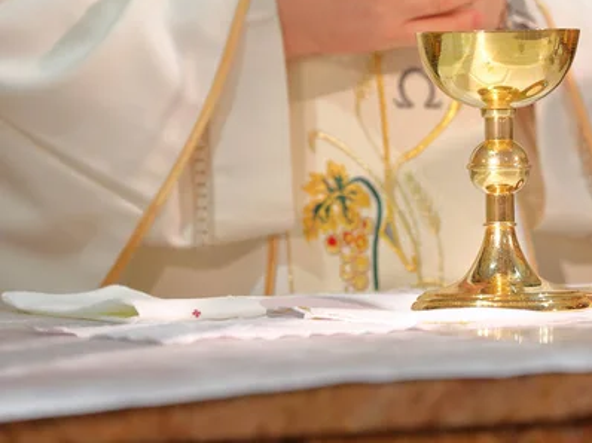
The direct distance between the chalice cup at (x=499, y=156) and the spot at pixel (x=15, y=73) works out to 2 ft.
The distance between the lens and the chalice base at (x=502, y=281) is 6 ft.
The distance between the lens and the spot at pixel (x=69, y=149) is 7 ft.
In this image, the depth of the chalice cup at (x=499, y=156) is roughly 6 ft.
